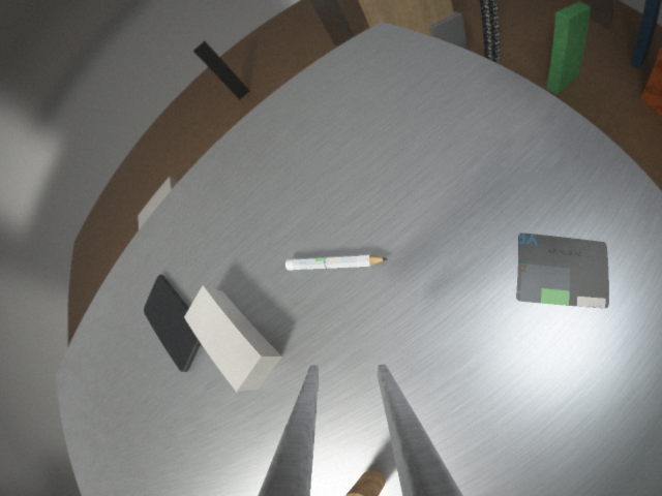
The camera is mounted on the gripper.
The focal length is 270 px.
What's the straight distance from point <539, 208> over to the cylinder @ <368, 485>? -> Roughly 25 centimeters.
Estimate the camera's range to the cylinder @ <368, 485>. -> Roughly 14 centimeters.
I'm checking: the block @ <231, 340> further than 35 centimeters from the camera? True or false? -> False.
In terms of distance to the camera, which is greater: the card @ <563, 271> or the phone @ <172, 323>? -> The phone.
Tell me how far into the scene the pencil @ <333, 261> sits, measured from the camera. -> Roughly 23 centimeters.
